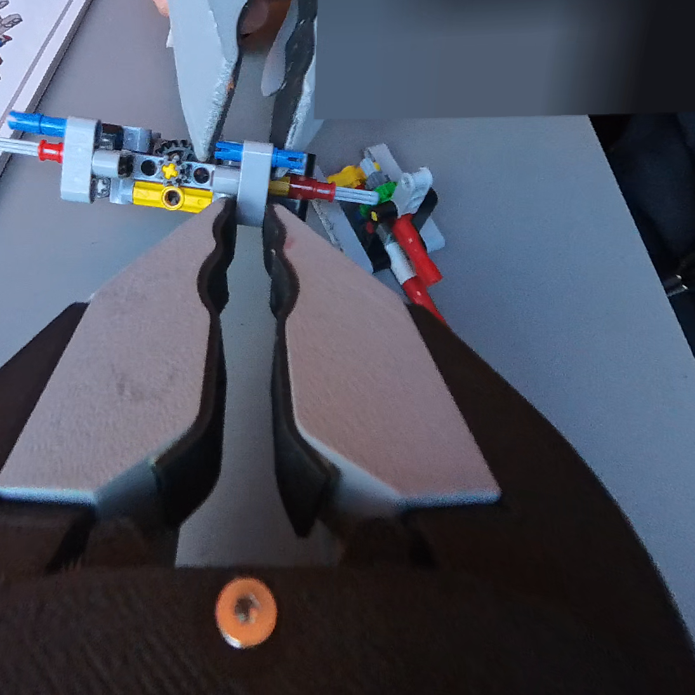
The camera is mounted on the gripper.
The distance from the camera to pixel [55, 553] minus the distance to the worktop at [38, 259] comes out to -12 centimetres.
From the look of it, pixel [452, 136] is 25 centimetres from the camera.
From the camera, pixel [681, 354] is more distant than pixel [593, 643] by 17 centimetres.
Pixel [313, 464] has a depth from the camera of 7 centimetres.
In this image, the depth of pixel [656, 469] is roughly 21 centimetres.
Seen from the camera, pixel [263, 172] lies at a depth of 13 centimetres.
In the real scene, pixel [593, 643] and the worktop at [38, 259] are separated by 19 centimetres, point to point.
